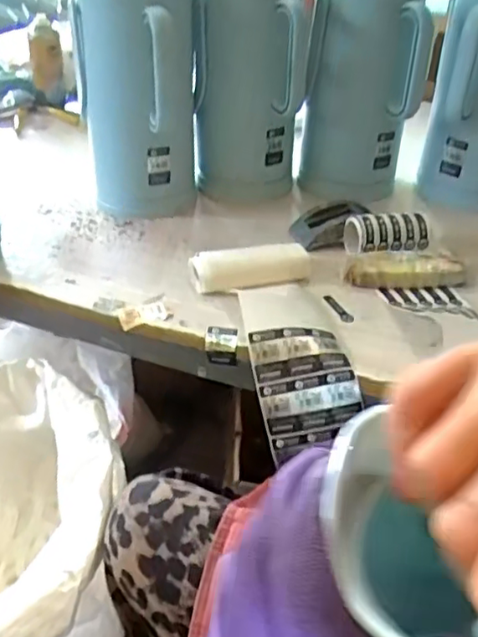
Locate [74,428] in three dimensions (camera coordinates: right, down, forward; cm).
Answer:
(-17.7, 11.9, 66.8)

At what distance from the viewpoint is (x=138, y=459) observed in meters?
1.299

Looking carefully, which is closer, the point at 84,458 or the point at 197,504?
the point at 197,504

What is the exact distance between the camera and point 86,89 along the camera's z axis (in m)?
0.809

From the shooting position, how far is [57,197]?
1086mm

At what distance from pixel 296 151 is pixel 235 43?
45.5 cm

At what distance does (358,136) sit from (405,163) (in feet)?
0.704

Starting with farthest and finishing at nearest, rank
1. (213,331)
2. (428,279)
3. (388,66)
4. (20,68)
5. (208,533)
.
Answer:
(20,68)
(388,66)
(428,279)
(213,331)
(208,533)

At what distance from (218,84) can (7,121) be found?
478mm

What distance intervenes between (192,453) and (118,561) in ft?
2.645

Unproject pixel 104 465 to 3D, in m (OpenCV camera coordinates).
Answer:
(-0.130, 0.142, 0.600)

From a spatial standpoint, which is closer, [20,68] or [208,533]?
[208,533]

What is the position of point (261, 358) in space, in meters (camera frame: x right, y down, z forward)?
(0.023, 0.040, 0.627)

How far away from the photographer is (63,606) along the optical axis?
19.77 inches

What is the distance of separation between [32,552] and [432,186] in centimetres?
72.3

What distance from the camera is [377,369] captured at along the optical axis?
0.628m

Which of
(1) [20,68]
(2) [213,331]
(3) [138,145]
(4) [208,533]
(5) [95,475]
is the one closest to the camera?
(4) [208,533]

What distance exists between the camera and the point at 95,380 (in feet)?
3.409

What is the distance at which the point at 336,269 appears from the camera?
75.8 cm

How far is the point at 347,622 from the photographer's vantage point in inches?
6.86

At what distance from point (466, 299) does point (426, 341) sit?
123mm

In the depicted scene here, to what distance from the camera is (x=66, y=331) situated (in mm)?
709
